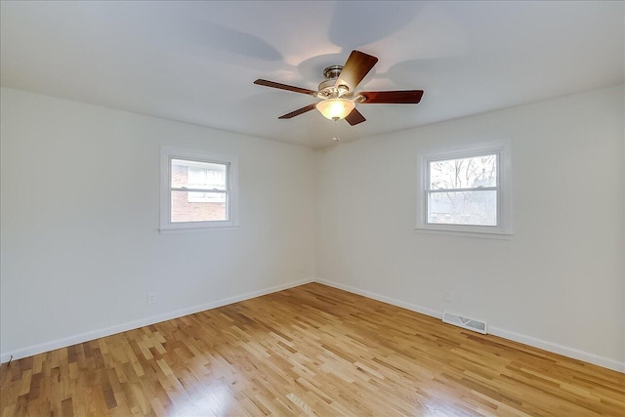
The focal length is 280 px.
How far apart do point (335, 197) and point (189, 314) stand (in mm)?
2851

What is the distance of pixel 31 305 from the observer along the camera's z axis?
8.77 ft

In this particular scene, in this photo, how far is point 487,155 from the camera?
3217 millimetres

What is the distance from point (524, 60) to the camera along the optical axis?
204 cm

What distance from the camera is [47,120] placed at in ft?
8.98

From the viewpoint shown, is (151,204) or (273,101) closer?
(273,101)

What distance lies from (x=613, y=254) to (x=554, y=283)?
0.52 metres

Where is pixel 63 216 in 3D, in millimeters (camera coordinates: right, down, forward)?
(-2516, 79, 2820)

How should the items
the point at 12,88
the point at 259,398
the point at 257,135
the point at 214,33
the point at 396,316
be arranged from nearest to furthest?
1. the point at 214,33
2. the point at 259,398
3. the point at 12,88
4. the point at 396,316
5. the point at 257,135

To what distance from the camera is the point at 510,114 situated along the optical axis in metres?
2.99

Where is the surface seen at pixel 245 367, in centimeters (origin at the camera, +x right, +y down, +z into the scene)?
(-59, 140, 246)

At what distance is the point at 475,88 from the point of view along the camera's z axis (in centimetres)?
254

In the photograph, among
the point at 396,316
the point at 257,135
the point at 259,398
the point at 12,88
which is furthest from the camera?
the point at 257,135

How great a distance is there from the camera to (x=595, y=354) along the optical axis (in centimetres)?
253

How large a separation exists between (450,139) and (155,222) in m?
3.77

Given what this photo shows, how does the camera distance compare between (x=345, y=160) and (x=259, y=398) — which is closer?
(x=259, y=398)

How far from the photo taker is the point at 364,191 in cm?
443

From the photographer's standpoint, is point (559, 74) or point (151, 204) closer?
point (559, 74)

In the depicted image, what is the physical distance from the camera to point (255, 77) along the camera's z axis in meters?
2.32

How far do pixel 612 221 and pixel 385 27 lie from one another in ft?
8.67

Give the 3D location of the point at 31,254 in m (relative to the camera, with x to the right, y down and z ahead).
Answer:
(-2.69, 0.44, 2.67)

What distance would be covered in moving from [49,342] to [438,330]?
13.3ft

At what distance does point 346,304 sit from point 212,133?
3091 mm
